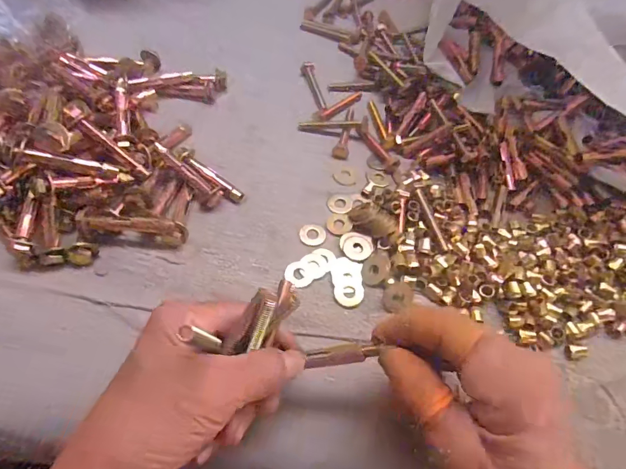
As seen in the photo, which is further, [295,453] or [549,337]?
[549,337]

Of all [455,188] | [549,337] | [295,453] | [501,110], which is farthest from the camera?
[501,110]

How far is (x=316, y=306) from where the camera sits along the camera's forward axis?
284 millimetres

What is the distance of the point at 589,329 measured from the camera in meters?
0.280

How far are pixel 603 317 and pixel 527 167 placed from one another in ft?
0.436

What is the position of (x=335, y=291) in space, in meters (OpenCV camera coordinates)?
(0.016, 0.040, 0.288)

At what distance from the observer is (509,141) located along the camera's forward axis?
0.364m

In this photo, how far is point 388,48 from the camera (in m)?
0.438

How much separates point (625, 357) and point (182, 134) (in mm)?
365

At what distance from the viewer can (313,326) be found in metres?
0.277

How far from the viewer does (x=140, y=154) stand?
31.4 cm

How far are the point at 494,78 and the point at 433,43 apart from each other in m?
0.078

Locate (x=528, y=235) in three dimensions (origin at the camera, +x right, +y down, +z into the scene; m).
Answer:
(0.166, 0.001, 0.319)

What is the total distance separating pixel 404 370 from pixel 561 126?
0.958 ft

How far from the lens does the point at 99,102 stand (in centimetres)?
32.1

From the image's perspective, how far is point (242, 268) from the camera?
0.967 ft

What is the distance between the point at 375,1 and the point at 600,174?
0.310 metres

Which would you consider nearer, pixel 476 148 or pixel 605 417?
pixel 605 417

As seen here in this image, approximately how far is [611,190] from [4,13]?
53.4 centimetres

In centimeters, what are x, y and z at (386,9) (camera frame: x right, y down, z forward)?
(8.5, -26.0, 47.7)

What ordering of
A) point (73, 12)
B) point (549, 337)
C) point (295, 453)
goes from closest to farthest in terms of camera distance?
point (295, 453) < point (549, 337) < point (73, 12)

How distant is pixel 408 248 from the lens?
29.9 cm
